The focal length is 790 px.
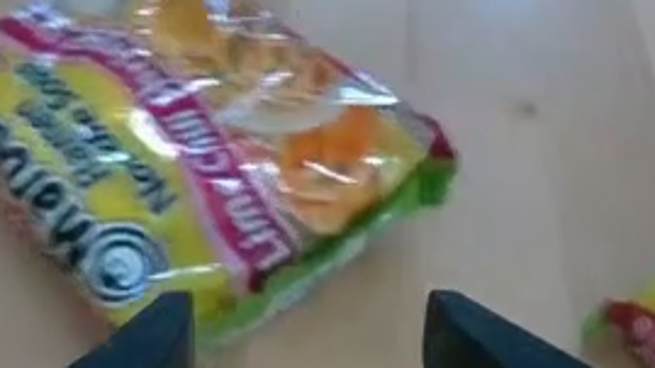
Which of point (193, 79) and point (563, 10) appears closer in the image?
point (193, 79)

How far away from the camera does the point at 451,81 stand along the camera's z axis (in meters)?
0.290

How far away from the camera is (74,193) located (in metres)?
0.191

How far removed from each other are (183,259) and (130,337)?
0.330 ft

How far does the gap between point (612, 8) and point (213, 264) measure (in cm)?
22.5

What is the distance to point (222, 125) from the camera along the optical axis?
8.46 inches

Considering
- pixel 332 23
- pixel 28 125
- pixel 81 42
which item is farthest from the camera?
pixel 332 23

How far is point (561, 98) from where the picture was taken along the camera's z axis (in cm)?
29.6

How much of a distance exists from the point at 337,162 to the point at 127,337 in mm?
133

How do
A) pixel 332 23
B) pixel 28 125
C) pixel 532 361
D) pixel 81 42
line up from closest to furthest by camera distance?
1. pixel 532 361
2. pixel 28 125
3. pixel 81 42
4. pixel 332 23

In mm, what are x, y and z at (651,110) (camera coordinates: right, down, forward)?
(116, -26, 300)

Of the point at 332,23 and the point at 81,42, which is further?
the point at 332,23

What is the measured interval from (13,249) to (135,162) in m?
0.048

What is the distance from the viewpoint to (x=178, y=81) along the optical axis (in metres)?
0.222

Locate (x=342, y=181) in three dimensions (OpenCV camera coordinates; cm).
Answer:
(0.3, -0.1, 21.2)

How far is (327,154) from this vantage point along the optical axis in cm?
21.6

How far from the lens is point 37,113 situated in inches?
8.08

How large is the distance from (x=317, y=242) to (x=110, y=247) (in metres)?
0.052

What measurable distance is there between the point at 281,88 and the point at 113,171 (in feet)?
0.188

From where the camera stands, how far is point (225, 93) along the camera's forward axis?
0.731 ft

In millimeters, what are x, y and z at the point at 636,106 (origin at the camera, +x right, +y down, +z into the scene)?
(111, -28, 301)

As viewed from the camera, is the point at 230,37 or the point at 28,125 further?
the point at 230,37

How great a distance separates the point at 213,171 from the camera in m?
0.204
